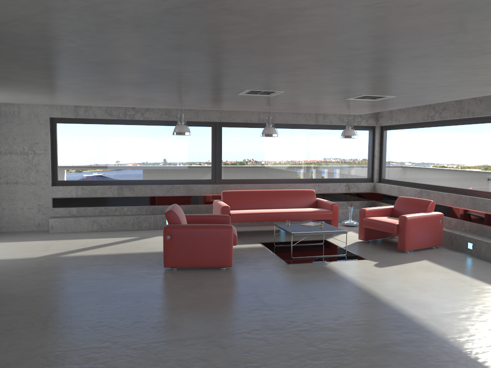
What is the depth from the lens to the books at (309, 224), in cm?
793.9
